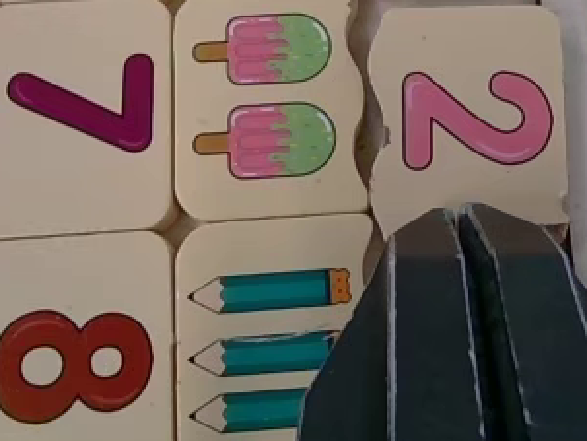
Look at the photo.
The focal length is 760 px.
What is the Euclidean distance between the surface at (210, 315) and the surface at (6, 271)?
3 centimetres.
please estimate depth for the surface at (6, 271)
11 centimetres.
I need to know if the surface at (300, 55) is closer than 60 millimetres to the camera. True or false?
False.
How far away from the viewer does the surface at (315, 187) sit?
11 centimetres.
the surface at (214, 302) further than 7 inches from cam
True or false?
False.
